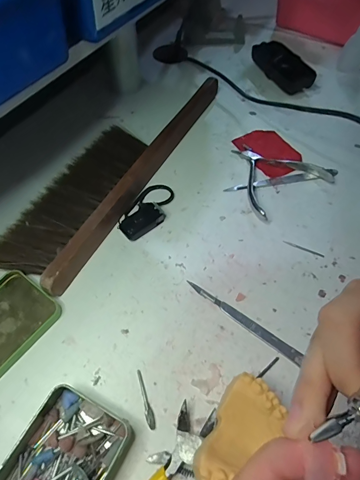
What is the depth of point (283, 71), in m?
0.476
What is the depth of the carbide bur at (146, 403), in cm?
25.4
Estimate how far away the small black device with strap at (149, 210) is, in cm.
35.1
